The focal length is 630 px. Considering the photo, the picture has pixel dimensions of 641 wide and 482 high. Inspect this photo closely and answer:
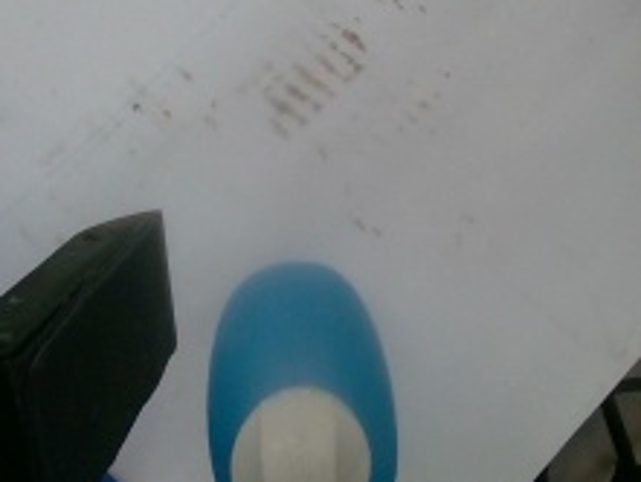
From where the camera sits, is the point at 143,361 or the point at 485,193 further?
the point at 485,193

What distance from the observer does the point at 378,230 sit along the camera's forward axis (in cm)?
34.4

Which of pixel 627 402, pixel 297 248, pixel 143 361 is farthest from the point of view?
pixel 627 402

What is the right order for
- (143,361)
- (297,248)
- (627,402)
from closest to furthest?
(143,361), (297,248), (627,402)

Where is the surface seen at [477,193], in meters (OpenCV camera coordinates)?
(0.088, -0.027, 0.346)

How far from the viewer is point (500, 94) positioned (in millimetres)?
349

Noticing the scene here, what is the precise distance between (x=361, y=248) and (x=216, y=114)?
0.108 metres

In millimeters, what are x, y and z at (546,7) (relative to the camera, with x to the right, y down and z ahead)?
(133, -137, 353)

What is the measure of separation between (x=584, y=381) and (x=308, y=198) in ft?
0.597

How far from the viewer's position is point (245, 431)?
0.505 feet

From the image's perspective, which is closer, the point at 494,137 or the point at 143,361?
the point at 143,361

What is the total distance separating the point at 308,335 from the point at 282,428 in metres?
0.031

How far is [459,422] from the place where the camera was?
34.0 centimetres

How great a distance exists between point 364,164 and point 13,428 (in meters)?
0.291

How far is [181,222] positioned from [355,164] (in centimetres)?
9.9

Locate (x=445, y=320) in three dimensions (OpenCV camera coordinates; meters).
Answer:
(0.069, 0.043, 0.342)

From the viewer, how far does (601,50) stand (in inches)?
13.83

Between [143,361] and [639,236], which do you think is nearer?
[143,361]

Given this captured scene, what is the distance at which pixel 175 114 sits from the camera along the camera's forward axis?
346 millimetres

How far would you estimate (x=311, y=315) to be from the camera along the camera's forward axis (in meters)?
0.180

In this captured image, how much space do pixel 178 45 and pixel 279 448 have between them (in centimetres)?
26.4

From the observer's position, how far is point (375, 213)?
1.131ft

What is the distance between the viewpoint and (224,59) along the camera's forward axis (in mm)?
348
